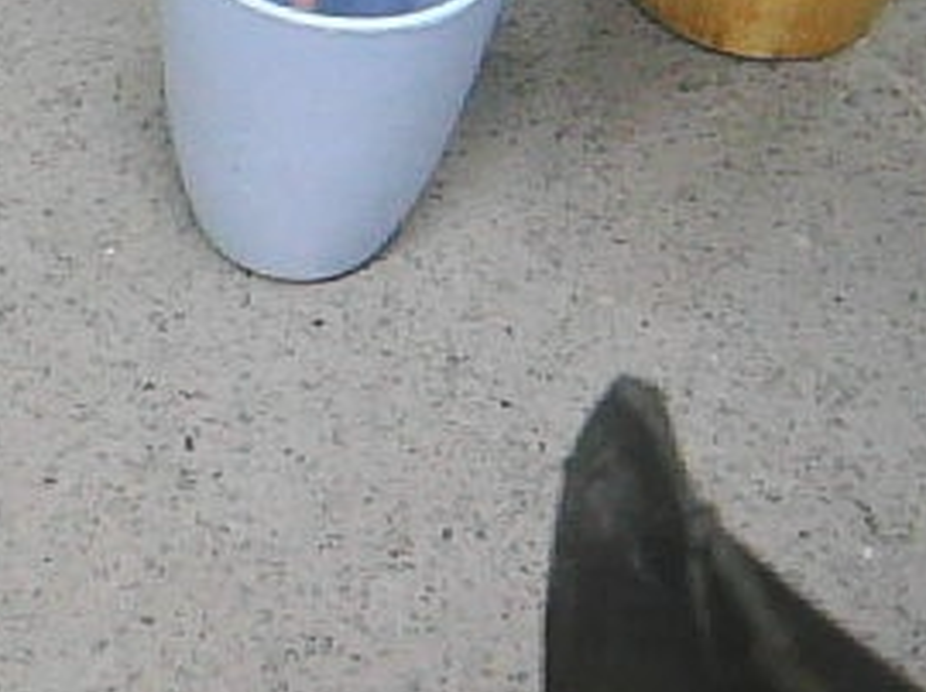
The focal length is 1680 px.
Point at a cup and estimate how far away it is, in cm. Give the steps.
Location: (306, 118)
Edge pixels: (167, 34), (496, 23)
Apparent size = sqrt((496 - 167)**2 + (34 - 23)**2) = 329 px
Real size ~ 7.0 cm
Depth = focal length * real size / apparent size = 1680 * 7.0 / 329 = 35.7 cm
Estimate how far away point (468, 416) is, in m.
0.400
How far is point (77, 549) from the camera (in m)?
0.372
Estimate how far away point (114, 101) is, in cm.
45.6
